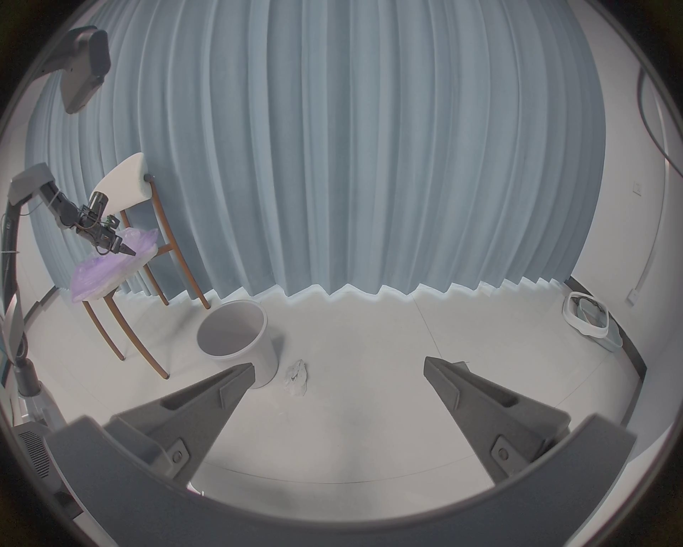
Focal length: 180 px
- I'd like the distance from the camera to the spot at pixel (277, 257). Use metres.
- 0.803 m
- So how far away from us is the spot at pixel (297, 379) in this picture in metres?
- 0.529 m
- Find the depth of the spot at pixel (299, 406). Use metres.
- 0.494 m
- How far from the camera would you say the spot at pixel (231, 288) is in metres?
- 0.894 m
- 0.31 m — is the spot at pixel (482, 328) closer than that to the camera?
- no
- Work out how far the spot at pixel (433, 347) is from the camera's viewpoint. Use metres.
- 0.665 m
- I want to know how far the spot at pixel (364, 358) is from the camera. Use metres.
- 0.646 m
